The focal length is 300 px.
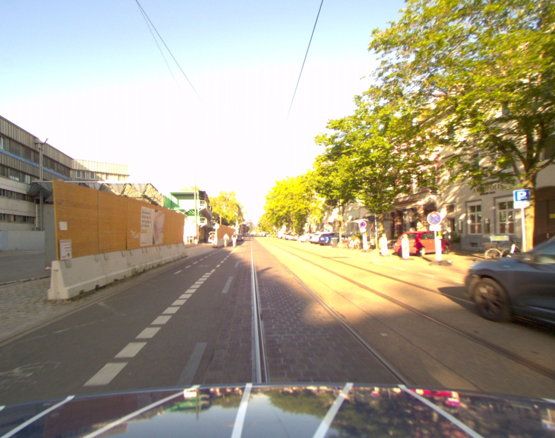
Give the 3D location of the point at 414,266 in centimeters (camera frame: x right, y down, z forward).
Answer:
(695, 248, 1596)

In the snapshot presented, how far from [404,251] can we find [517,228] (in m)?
6.77

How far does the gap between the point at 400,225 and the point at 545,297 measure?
28664mm

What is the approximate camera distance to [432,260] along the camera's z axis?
58.4 ft

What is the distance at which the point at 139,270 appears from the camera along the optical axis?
11.6m

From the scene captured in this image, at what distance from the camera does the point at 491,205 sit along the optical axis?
20.0 m

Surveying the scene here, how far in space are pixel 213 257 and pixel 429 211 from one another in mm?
19025

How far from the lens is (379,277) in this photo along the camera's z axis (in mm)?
11543

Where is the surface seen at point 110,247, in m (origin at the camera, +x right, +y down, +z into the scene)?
(-5.73, 0.97, 9.60)

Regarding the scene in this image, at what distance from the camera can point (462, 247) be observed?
73.6ft

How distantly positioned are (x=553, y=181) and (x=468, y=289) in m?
11.2

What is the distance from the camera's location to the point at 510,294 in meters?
4.64

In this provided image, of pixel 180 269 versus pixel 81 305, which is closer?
pixel 81 305

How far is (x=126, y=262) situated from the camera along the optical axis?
10.6 meters

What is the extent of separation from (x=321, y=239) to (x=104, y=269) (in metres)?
30.4

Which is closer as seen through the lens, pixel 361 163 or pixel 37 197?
pixel 361 163

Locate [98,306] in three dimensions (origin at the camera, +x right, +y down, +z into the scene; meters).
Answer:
(-4.68, 2.26, 7.19)

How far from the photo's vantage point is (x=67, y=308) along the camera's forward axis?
6.71 metres

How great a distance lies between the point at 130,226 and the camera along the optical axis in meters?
11.1

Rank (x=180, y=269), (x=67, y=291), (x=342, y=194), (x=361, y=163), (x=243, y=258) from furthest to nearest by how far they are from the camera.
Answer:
(x=342, y=194)
(x=361, y=163)
(x=243, y=258)
(x=180, y=269)
(x=67, y=291)

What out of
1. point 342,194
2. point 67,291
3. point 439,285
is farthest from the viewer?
point 342,194

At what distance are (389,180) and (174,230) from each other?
63.0 ft

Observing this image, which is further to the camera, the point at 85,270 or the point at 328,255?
the point at 328,255
